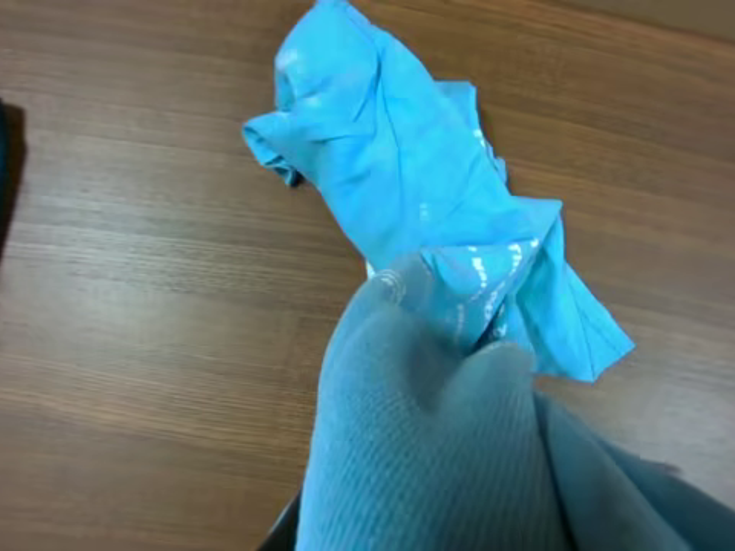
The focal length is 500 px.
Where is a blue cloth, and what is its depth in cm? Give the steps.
Position in the image: (372, 130)
Edge pixels: (284, 46), (615, 362)
Apparent span = √((615 − 284)² + (362 − 46)²) = 458 px
Real span ≈ 32.6 cm
Depth = focal length × real span / apparent span = 500 × 32.6 / 458 = 35.6 cm
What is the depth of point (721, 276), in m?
0.388
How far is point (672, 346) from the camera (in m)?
0.380
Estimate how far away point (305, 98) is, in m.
0.328
